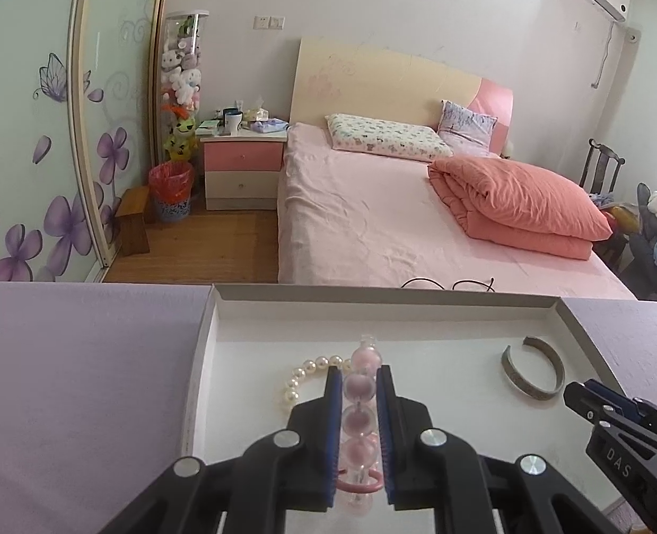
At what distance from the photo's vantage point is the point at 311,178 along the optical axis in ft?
4.082

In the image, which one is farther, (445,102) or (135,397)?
(445,102)

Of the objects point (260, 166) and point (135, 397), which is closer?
point (135, 397)

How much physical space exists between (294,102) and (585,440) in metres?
1.978

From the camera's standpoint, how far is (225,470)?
0.064 meters

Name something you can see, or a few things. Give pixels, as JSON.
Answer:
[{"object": "pearl bracelet", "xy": [303, 374]}]

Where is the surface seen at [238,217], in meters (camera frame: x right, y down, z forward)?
(-0.506, -0.285, 1.780)

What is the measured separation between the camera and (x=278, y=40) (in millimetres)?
1568

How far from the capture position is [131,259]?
140.6cm

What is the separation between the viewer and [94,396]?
16.8 centimetres

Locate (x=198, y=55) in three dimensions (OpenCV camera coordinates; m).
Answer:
(-0.748, -1.186, 1.429)

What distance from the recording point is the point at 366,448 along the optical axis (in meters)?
0.098

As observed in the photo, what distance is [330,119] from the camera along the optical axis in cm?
172.1

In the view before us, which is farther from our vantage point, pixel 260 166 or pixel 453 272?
pixel 260 166

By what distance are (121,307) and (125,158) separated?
164.0cm

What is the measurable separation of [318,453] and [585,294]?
1.230 metres

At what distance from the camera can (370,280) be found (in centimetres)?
79.2

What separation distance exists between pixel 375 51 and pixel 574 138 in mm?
1902
